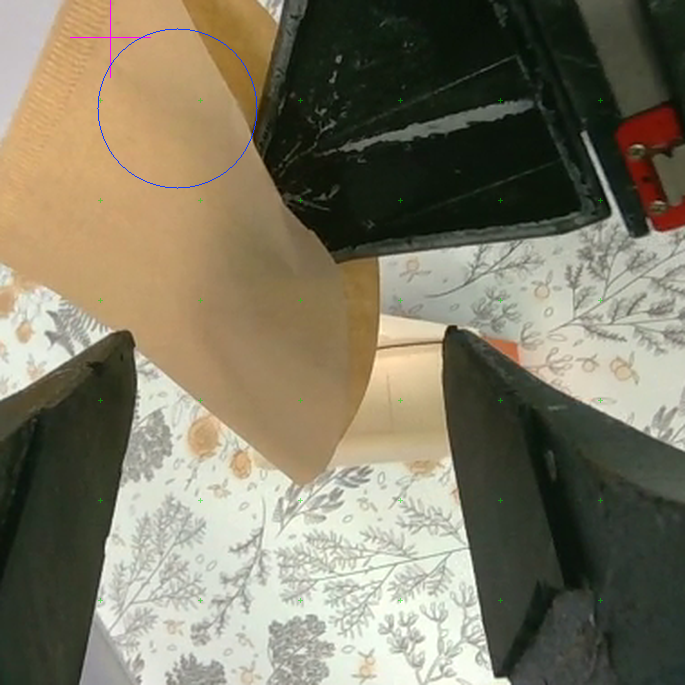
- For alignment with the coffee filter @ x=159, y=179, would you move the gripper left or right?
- From the hand's current position, the coffee filter @ x=159, y=179 is to the left.
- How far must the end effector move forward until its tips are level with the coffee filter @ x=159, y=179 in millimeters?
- For the fingertips to be even with the coffee filter @ x=159, y=179, the arm must advance 23mm.
